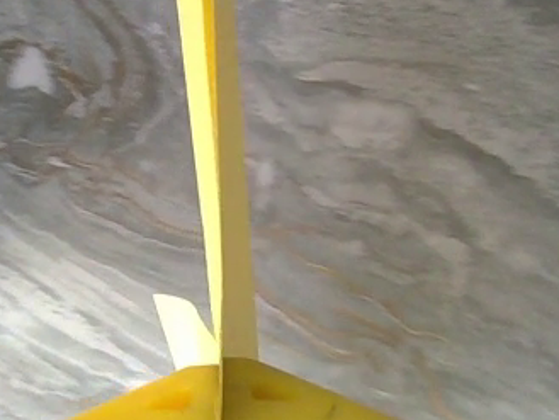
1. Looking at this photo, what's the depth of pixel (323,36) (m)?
0.206
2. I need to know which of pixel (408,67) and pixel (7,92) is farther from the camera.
pixel (7,92)
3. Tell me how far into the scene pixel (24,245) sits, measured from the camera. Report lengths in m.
0.254
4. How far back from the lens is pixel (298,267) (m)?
0.216
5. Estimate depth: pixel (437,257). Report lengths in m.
0.201
